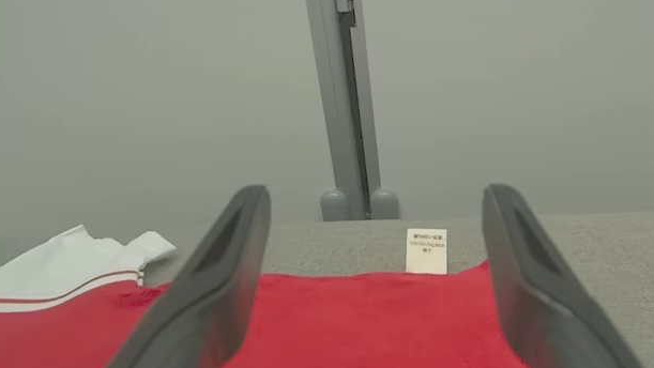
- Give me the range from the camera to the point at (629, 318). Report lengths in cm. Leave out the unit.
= 27.2
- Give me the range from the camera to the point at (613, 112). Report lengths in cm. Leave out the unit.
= 60.9
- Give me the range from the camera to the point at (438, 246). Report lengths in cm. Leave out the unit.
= 34.4
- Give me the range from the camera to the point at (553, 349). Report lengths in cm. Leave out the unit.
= 7.2
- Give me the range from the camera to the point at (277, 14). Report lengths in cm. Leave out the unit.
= 65.5
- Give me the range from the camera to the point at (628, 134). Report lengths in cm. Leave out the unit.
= 61.5
